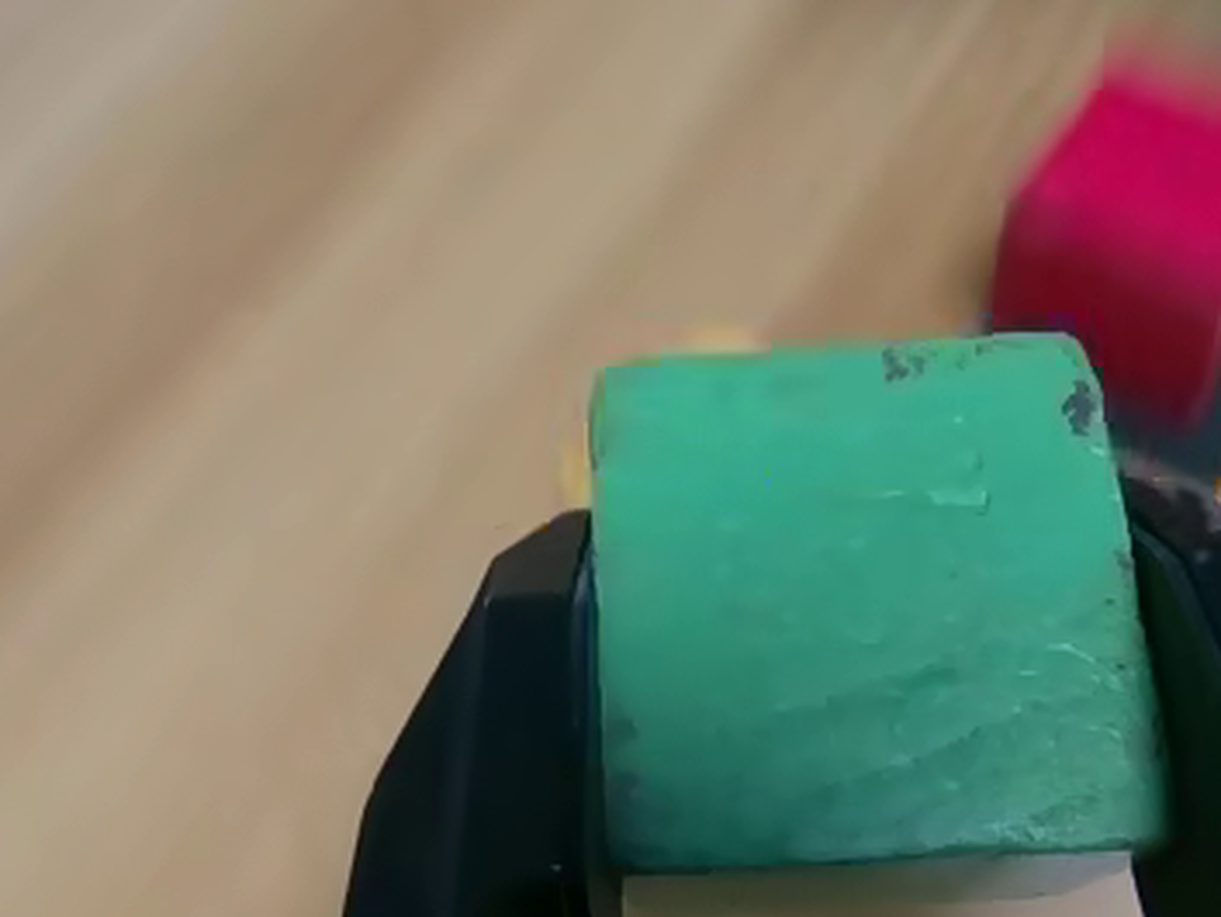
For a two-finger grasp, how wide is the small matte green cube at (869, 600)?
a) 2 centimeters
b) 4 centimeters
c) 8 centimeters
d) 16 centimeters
b
